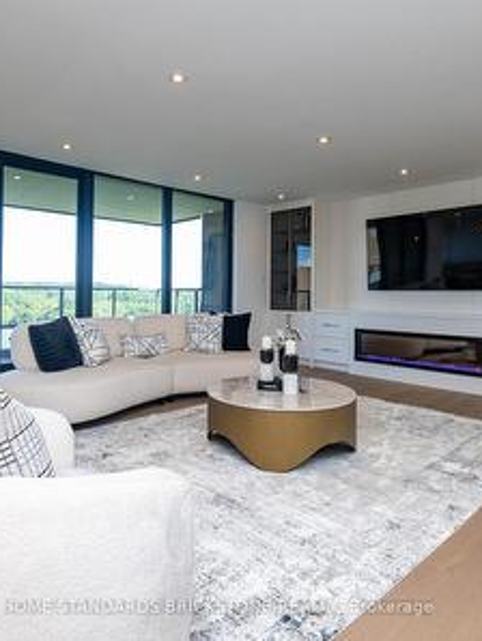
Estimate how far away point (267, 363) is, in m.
3.241
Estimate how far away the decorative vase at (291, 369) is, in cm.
306.1
